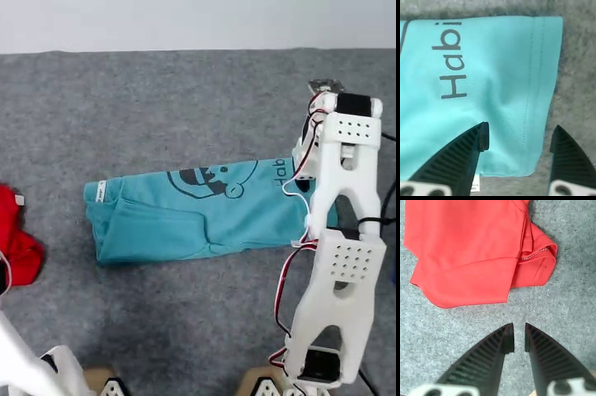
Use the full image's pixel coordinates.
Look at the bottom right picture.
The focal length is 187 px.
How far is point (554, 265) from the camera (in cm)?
23.5
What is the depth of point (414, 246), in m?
0.253
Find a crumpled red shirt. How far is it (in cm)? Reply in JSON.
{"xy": [471, 251], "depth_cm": 23.0}
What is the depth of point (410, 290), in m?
0.271
